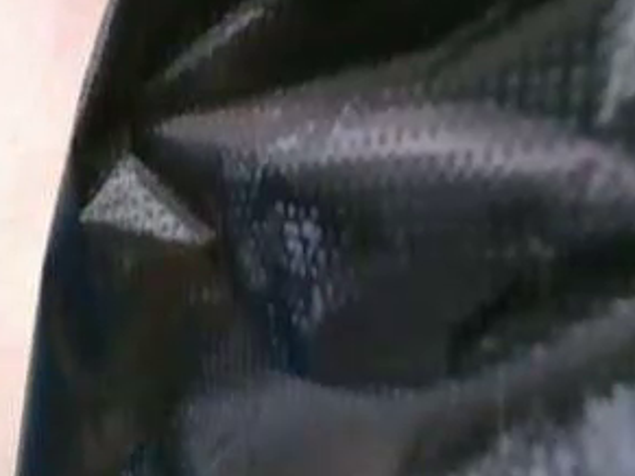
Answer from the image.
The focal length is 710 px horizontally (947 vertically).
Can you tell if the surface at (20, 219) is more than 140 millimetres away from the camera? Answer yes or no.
Yes.
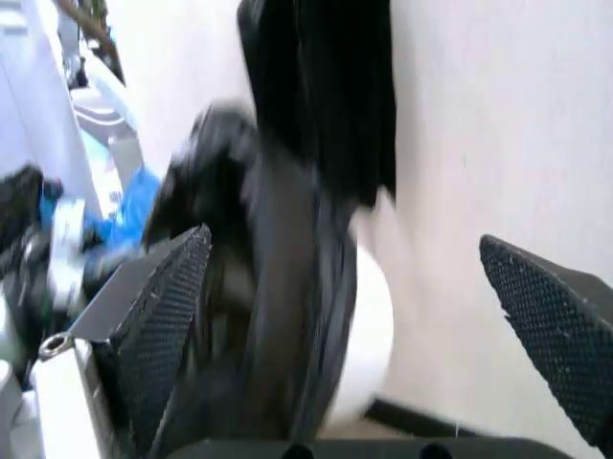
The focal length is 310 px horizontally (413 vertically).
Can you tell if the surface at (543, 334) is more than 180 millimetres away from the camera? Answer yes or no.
No.
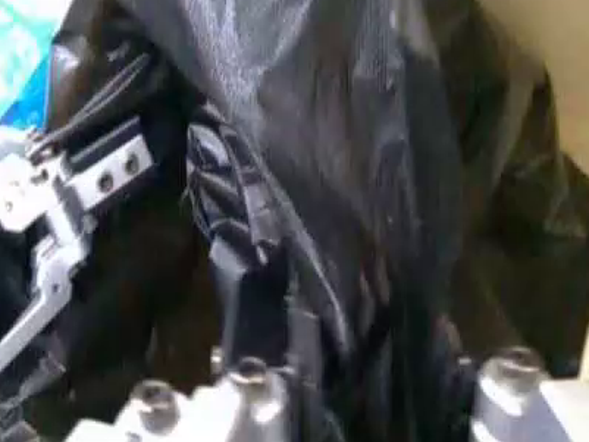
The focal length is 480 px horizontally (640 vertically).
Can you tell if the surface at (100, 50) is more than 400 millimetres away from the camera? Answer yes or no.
No.
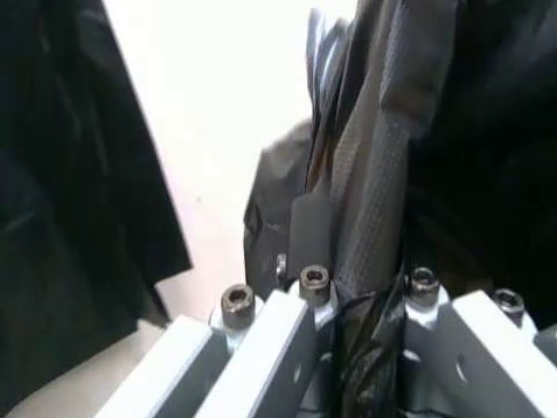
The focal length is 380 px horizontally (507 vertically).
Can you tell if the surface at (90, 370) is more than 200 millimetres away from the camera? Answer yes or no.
Yes.
